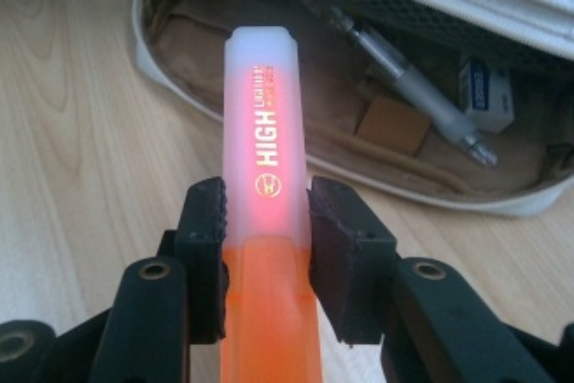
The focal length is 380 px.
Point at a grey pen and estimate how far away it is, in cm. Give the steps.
Location: (454, 125)
Edge pixels: (331, 9), (494, 163)
Apparent span = √((494 − 331)² + (163 − 9)²) = 224 px
Real span ≈ 10.2 cm
Depth = focal length × real span / apparent span = 380 × 10.2 / 224 = 17.3 cm
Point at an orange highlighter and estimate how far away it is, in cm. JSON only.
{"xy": [272, 364], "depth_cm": 6.9}
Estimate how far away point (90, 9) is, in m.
0.224
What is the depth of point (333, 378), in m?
0.132
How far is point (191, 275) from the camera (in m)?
0.071
